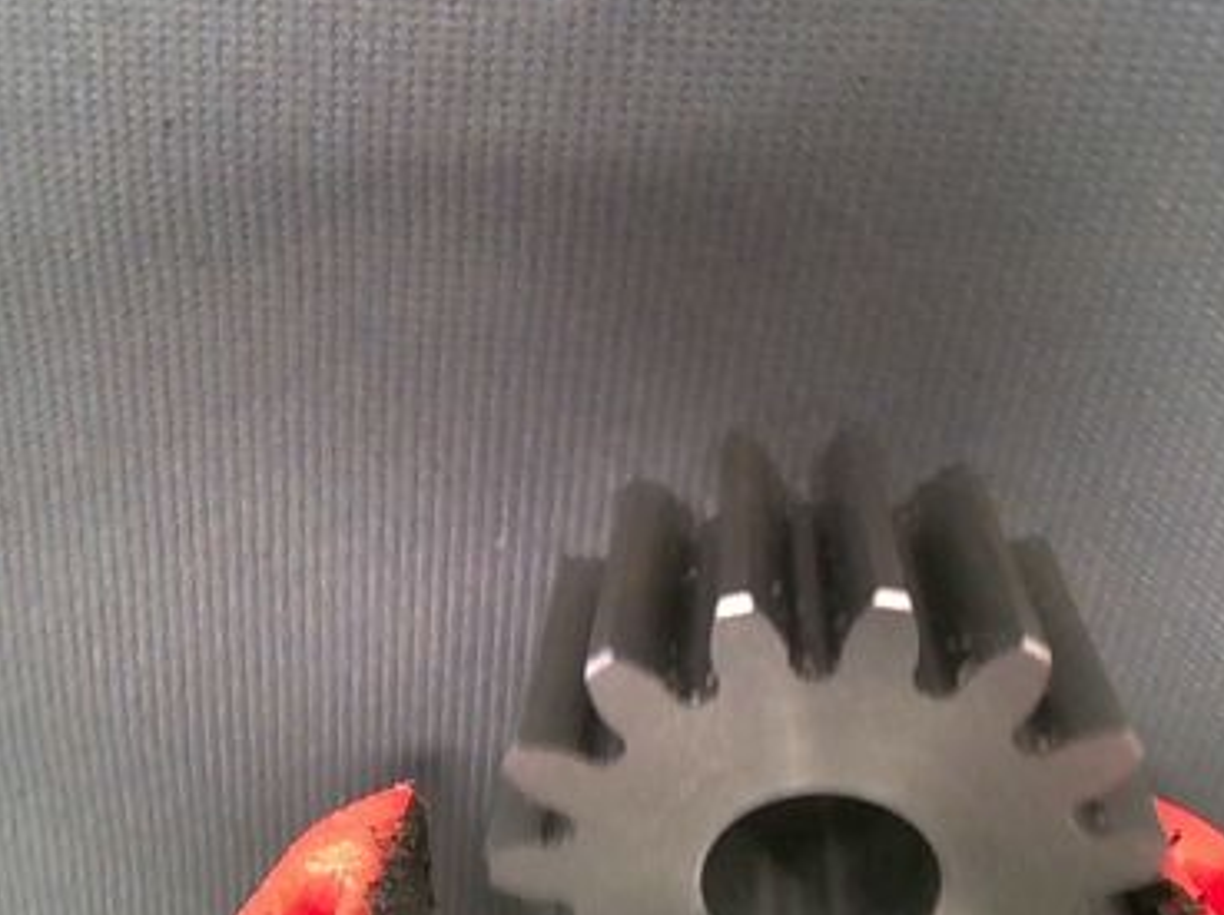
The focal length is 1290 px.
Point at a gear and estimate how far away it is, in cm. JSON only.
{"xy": [754, 880], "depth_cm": 8.7}
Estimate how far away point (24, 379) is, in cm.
9.3
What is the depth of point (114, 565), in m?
0.10
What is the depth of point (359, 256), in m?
0.09
